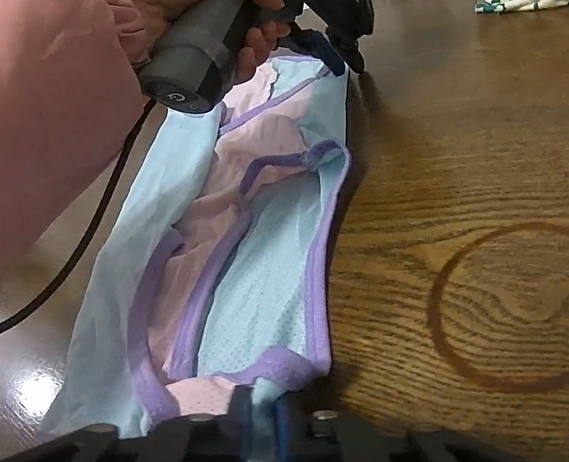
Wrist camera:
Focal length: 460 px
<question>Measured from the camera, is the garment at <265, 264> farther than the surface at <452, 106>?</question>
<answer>No.</answer>
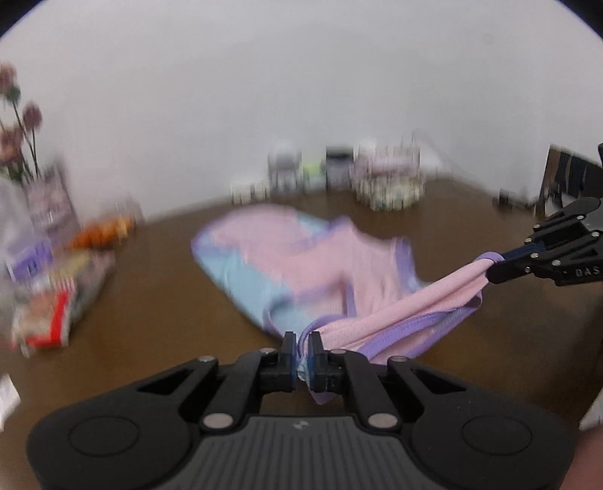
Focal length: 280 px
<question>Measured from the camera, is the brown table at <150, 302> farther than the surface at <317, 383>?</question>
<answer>Yes.</answer>
